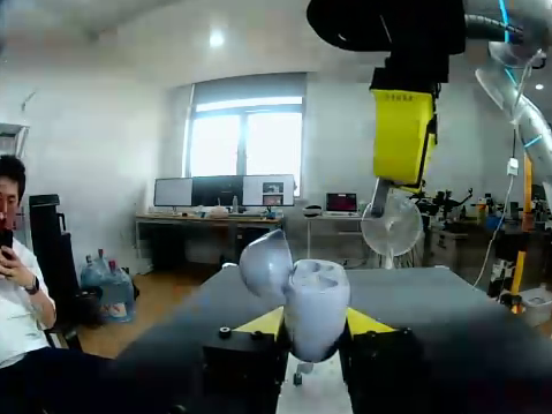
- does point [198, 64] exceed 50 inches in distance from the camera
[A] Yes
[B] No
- [A]
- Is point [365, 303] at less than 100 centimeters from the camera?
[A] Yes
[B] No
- [A]
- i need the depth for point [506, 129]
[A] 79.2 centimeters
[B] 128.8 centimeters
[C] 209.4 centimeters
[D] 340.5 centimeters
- [C]
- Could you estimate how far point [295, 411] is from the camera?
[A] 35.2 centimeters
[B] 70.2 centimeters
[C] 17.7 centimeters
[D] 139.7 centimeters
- [C]
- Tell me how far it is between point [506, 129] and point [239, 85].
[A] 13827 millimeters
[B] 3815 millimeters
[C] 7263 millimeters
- [B]
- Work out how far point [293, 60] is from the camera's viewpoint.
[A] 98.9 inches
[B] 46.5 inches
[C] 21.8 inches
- [A]
